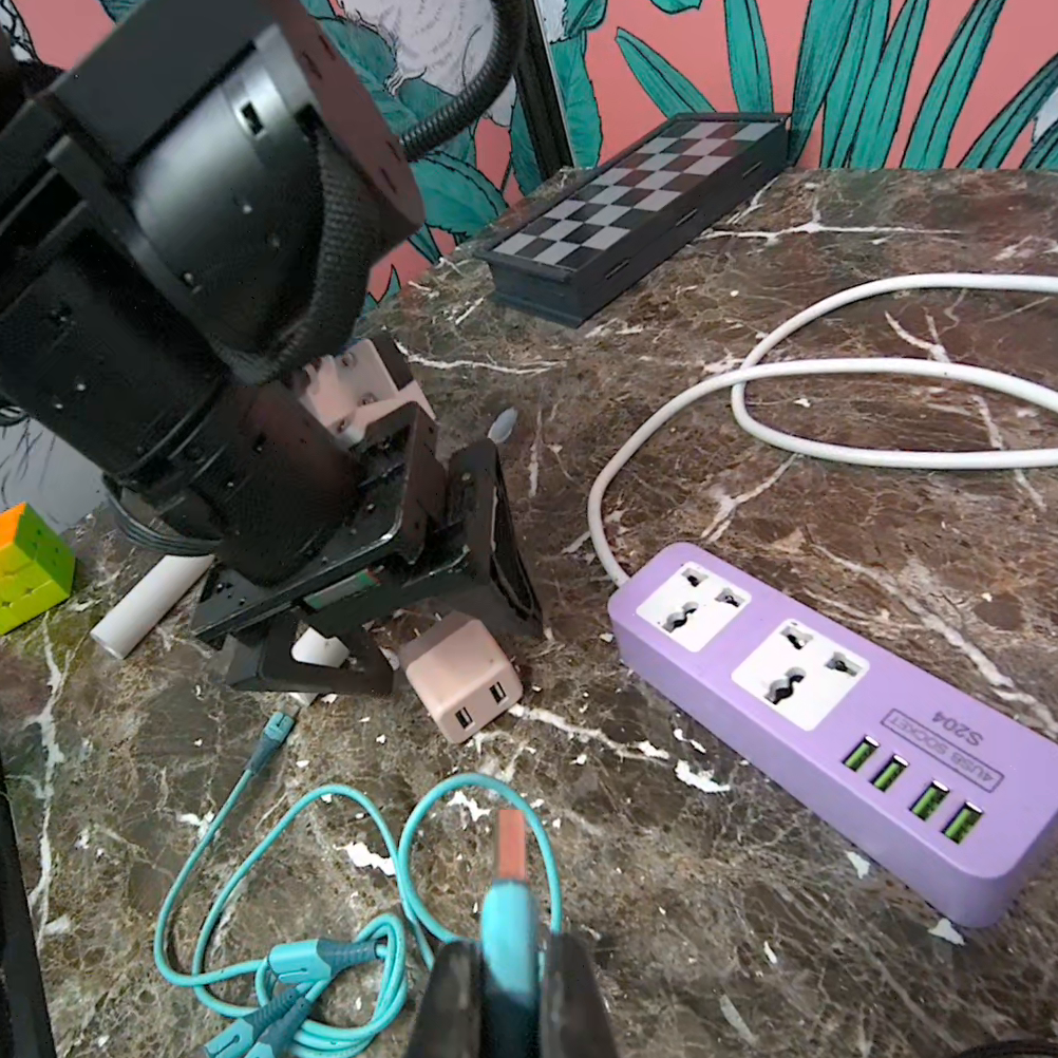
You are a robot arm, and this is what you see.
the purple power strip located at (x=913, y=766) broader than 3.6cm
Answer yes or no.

yes

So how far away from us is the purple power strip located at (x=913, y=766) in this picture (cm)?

Around 21.6cm.

